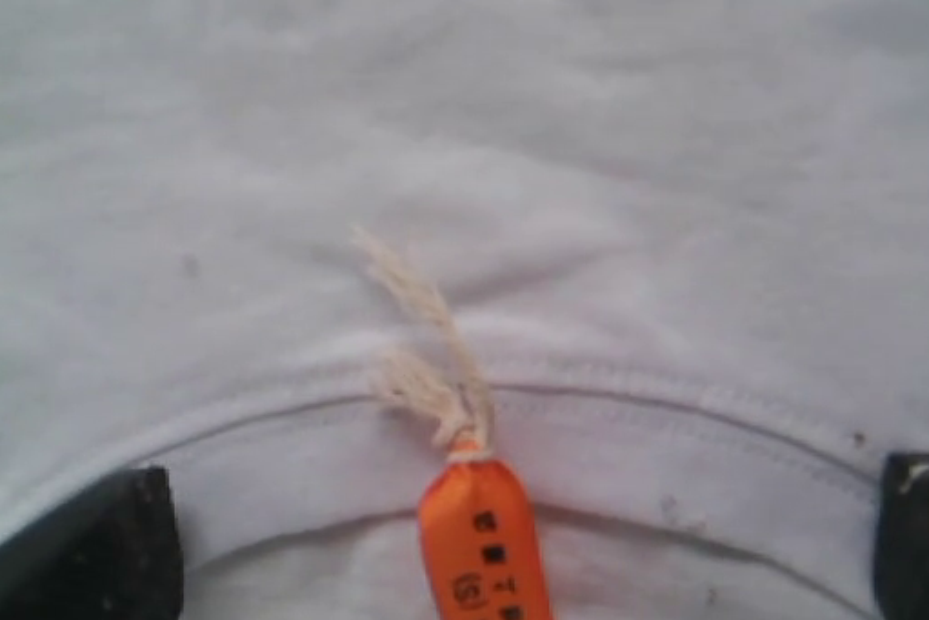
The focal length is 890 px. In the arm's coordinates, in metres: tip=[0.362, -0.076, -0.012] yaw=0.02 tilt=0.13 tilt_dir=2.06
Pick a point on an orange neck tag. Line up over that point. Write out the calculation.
Orange neck tag: pixel (477, 528)
Spot straight below the gripper: (528, 527)
Offset right in the picture ≈ -0.006 m
Offset up in the picture ≈ 0.004 m
Picture right, in the arm's axes = (cos(yaw), sin(yaw)) = (cos(0.02), sin(0.02)) = (1.000, 0.020)
Picture up, in the arm's axes = (-sin(yaw), cos(yaw)) = (-0.020, 1.000)
Move = offset right × picture right + offset up × picture up = -0.006 × (1.000, 0.020) + 0.004 × (-0.020, 1.000) = (-0.006, 0.004) m
Goal = tip + move = (0.362, -0.076) + (-0.006, 0.004) = (0.356, -0.072) m
Length of the move = √((-0.006)² + 0.004²) = 0.007 m
Lined up to begin with (within 0.02 m)? 0.007 < 0.02, so yes
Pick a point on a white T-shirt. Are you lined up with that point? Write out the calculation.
White T-shirt: pixel (735, 164)
Spot straight below the gripper: (528, 527)
Offset right in the picture ≈ 0.026 m
Offset up in the picture ≈ 0.047 m
Picture right, in the arm's axes = (cos(yaw), sin(yaw)) = (cos(0.02), sin(0.02)) = (1.000, 0.020)
Picture up, in the arm's axes = (-sin(yaw), cos(yaw)) = (-0.020, 1.000)
Move = offset right × picture right + offset up × picture up = 0.026 × (1.000, 0.020) + 0.047 × (-0.020, 1.000) = (0.025, 0.048) m
Goal = tip + move = (0.362, -0.076) + (0.025, 0.048) = (0.387, -0.028) m
Length of the move = √(0.025² + 0.048²) = 0.054 m
Lined up (within 0.02 m)? 0.054 ≥ 0.02, so no
